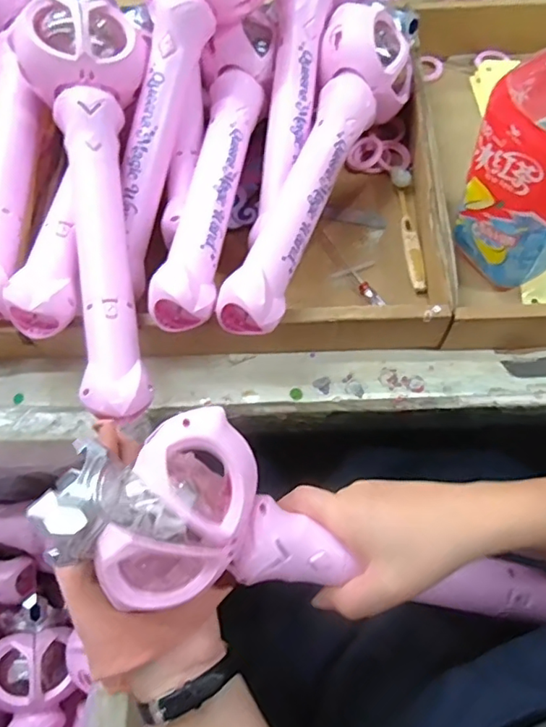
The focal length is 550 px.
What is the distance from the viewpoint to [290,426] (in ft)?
1.59

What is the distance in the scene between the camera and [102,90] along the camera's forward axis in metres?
0.46

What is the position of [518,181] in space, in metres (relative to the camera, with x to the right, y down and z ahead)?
(0.175, -0.129, 0.393)

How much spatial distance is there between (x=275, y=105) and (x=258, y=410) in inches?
10.92

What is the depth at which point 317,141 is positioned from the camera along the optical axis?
482 mm

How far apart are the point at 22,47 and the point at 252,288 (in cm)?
26.7

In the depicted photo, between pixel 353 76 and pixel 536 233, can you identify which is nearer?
pixel 536 233

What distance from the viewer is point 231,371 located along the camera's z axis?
0.48 metres

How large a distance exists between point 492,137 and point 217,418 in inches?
10.97

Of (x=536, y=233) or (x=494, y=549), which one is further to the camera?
(x=536, y=233)

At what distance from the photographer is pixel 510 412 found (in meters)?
0.46

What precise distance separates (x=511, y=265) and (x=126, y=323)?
0.32m

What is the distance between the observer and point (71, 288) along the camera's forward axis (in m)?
0.42

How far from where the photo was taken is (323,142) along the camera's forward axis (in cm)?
47.7

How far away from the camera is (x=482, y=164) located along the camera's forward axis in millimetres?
417

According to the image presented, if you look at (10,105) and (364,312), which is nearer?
(364,312)

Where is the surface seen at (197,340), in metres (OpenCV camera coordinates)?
(-0.067, -0.020, 0.490)

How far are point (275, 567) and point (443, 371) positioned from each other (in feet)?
0.81

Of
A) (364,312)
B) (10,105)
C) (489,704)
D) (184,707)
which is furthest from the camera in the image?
(10,105)

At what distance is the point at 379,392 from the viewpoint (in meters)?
0.47

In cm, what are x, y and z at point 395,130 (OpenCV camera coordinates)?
(12.7, -23.9, 57.8)

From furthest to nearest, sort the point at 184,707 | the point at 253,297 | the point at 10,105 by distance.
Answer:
the point at 10,105 > the point at 253,297 > the point at 184,707

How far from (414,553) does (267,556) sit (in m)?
0.08
